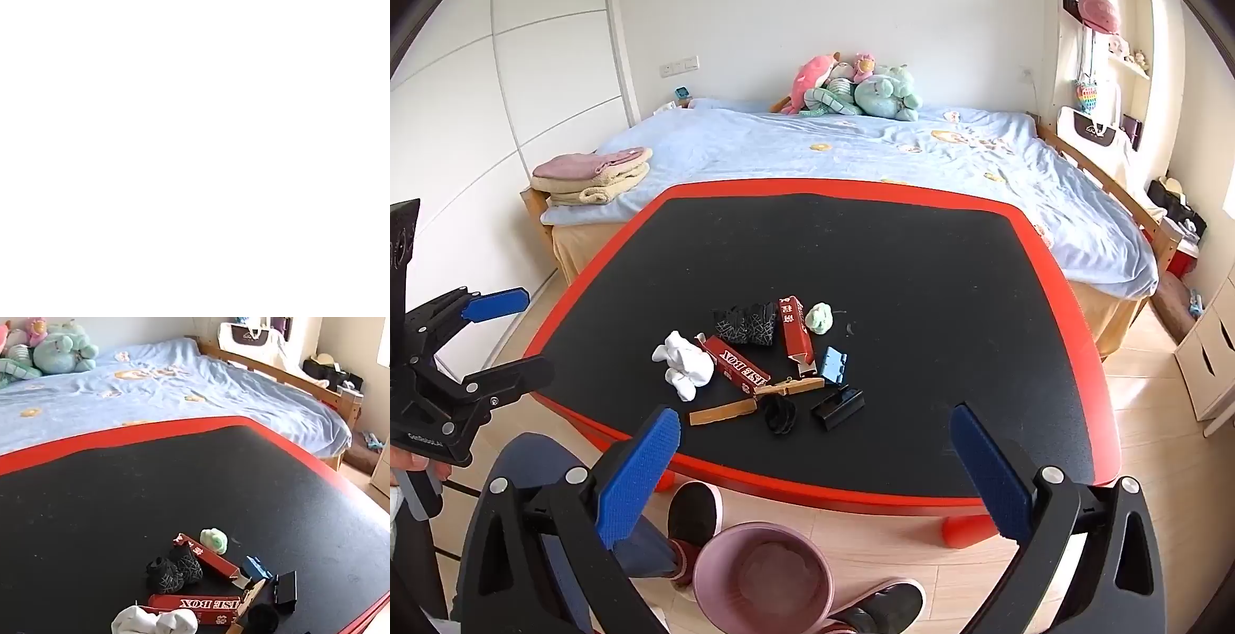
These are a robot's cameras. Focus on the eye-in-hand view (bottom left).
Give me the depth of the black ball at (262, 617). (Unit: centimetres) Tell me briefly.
25.4 cm from the camera.

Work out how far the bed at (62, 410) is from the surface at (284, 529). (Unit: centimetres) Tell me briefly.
About 74.5 cm, straight-line.

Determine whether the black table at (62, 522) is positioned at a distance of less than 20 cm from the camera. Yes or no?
no

